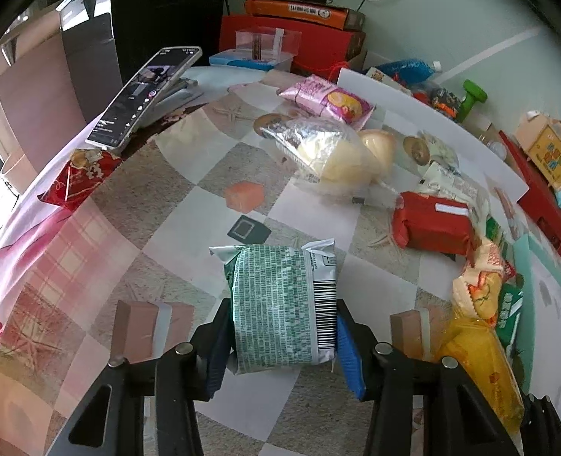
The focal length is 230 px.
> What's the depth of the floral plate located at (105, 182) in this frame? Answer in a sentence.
I can't tell, because I don't see any floral plate.
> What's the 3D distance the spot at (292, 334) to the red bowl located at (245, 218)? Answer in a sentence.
This image doesn't seem to have a red bowl in it.
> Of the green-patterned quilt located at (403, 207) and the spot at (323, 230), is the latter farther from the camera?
I can't spot any green-patterned quilt.
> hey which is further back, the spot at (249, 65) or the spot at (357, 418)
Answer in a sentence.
For the spot at (249, 65) versus the spot at (357, 418), the deeper object is the spot at (249, 65).
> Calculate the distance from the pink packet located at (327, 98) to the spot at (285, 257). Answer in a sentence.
The spot at (285, 257) lies at a distance from the pink packet located at (327, 98) of about 8 inches.
